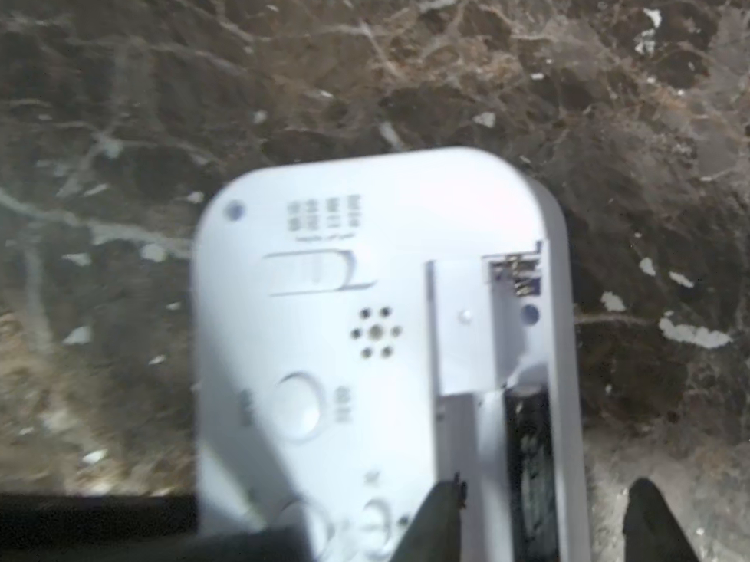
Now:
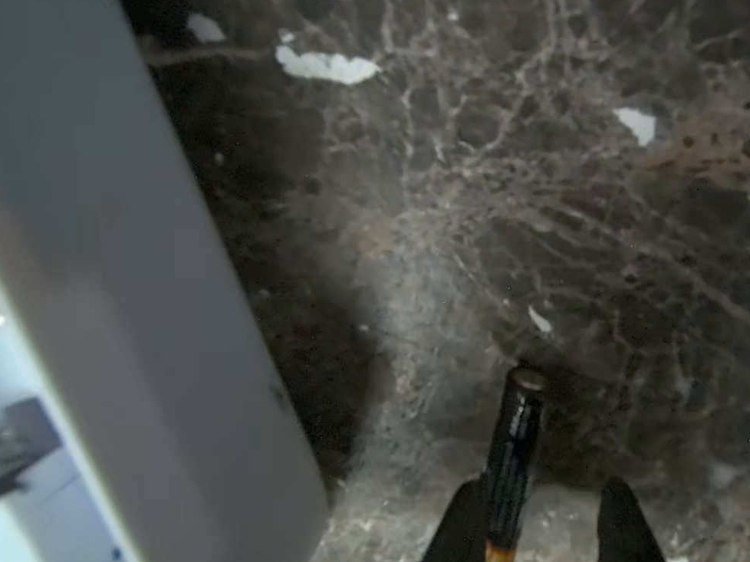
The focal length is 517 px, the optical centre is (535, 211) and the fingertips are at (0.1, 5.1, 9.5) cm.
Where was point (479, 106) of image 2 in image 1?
out of view
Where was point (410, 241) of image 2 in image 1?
[743, 467]
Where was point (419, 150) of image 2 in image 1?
out of view
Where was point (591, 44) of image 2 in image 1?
out of view
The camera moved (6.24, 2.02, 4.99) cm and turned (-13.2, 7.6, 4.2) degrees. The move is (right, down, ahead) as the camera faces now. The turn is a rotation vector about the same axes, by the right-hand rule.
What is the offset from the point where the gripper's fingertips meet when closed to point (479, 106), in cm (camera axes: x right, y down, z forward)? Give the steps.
In image 1: out of view, so can't triangulate
Depth ≈ 9.6 cm
Right of the camera = (x - centre x) · depth / focal length = (479 - 535) · 9.6 / 517 = -1.0 cm
Down from the camera = (y - centre y) · depth / focal length = (106 - 211) · 9.6 / 517 = -1.9 cm
Offset = (right, down, depth) - fingertips = (-1.0, -1.9, 9.6) - (0.1, 5.1, 9.5) = (-1.1, -7.0, 0.1) cm
Is that point where the fingertips would close? no
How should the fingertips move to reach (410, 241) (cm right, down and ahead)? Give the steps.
In image 1: (743, 467)
Lens distortion: small
With the camera's turn undone = (743, 467) rotated by (13.2, -7.6, -4.2) degrees = (666, 313)
Shift in x = 666 - 410 = 256 px
Pixels from centre = 666 - 535 = 131 px
Depth = (focal length · move right - pixels from centre · move ahead) / shift = (517 · 6.24 - 131 · 4.99) / 256 = (3226.08 - 653.69) / 256 = 2572.39 / 256 = 10.0 cm
Right of the camera = (x - centre x) · depth / focal length = (410 - 535) · 10.0 / 517 = -2.4 cm
Down from the camera = (y - centre y) · depth / focal length = (241 - 211) · 10.0 / 517 = 0.6 cm
Offset = (right, down, depth) - fingertips = (-2.4, 0.6, 10.0) - (0.1, 5.1, 9.5) = (-2.5, -4.5, 0.5) cm
Is that point where the fingertips would close? no
